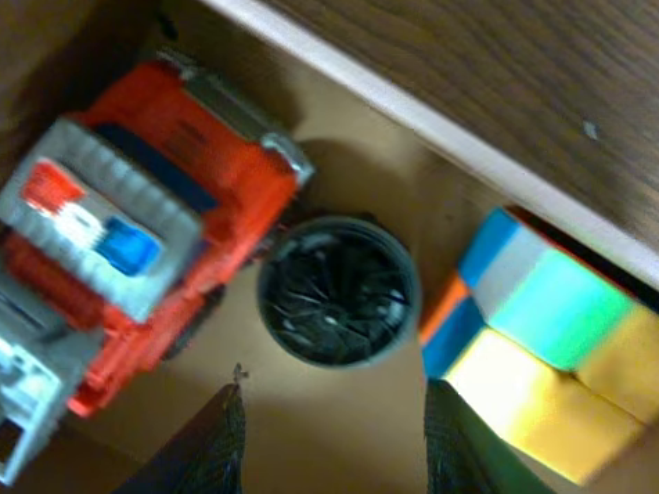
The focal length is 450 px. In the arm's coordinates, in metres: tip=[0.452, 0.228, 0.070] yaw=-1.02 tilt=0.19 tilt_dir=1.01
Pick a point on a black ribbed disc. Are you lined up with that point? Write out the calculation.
Black ribbed disc: at (338, 289)
Spot straight below the gripper: (335, 314)
Error right in the image ~ 0.000 m
Error up in the image ~ 0.008 m
Image right, in the arm's axes = (cos(yaw), sin(yaw)) = (cos(-1.02), sin(-1.02)) = (0.523, -0.852)
Image up, in the arm's axes = (-sin(yaw), cos(yaw)) = (0.852, 0.523)
Move = error right * image right + error up * image up = 0.000 * (0.523, -0.852) + 0.008 * (0.852, 0.523) = (0.007, 0.004) m
Goal = tip + move = (0.452, 0.228) + (0.007, 0.004) = (0.459, 0.232) m
Length of the move = sqrt(0.007**2 + 0.004**2) = 0.008 m
Lined up (within 0.02 m)? 0.008 < 0.02, so yes
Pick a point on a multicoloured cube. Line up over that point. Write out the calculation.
Multicoloured cube: at (561, 335)
Spot straight below the gripper: (335, 314)
Error right in the image ~ 0.057 m
Error up in the image ~ 0.008 m (as if seen from straight overhead; perspective puts the point's pixel below the landing spot)
Image right, in the arm's axes = (cos(yaw), sin(yaw)) = (cos(-1.02), sin(-1.02)) = (0.523, -0.852)
Image up, in the arm's axes = (-sin(yaw), cos(yaw)) = (0.852, 0.523)
Move = error right * image right + error up * image up = 0.057 * (0.523, -0.852) + 0.008 * (0.852, 0.523) = (0.037, -0.044) m
Goal = tip + move = (0.452, 0.228) + (0.037, -0.044) = (0.489, 0.184) m
Length of the move = sqrt(0.037**2 + (-0.044)**2) = 0.057 m
Lined up to begin with (within 0.02 m)? 0.057 >= 0.02, so no
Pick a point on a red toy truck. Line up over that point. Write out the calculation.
Red toy truck: at (119, 259)
Spot straight below the gripper: (335, 314)
Error right in the image ~ -0.044 m
Error up in the image ~ 0.030 m
Image right, in the arm's axes = (cos(yaw), sin(yaw)) = (cos(-1.02), sin(-1.02)) = (0.523, -0.852)
Image up, in the arm's axes = (-sin(yaw), cos(yaw)) = (0.852, 0.523)
Move = error right * image right + error up * image up = -0.044 * (0.523, -0.852) + 0.030 * (0.852, 0.523) = (0.003, 0.053) m
Goal = tip + move = (0.452, 0.228) + (0.003, 0.053) = (0.455, 0.281) m
Length of the move = sqrt(0.003**2 + 0.053**2) = 0.053 m
Lined up to begin with (within 0.02 m)? 0.053 >= 0.02, so no
